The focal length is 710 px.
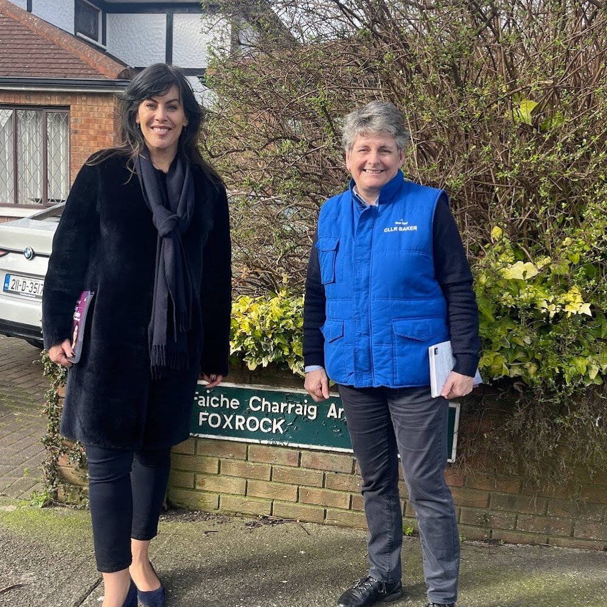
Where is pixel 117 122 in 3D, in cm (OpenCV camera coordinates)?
(-67, -65, 257)

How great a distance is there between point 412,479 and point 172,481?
1.46 meters

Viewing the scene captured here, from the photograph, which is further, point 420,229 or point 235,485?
point 235,485

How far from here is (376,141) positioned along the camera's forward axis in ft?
7.84

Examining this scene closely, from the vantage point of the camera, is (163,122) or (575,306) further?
(575,306)

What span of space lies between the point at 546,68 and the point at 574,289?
1061 millimetres

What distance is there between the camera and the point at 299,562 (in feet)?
9.93

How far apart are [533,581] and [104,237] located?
217 centimetres

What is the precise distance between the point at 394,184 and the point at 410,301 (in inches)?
16.1

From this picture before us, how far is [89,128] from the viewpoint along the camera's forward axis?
1245 centimetres

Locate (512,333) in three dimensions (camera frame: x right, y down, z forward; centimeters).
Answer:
(89, 13, 300)

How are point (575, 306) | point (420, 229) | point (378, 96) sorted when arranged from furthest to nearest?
point (378, 96), point (575, 306), point (420, 229)

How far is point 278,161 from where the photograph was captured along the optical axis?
12.7ft

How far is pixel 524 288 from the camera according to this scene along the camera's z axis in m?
3.06

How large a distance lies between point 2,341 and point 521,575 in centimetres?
612

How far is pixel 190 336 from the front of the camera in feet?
8.41

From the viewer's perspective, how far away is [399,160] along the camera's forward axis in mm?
2441

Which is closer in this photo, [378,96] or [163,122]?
[163,122]

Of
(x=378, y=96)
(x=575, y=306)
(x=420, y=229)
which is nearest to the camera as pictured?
(x=420, y=229)

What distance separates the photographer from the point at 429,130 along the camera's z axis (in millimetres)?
3542

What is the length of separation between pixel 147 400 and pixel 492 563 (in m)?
1.66

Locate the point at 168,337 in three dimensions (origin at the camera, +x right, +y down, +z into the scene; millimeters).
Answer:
(-462, 118, 2429)

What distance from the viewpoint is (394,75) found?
3570 mm
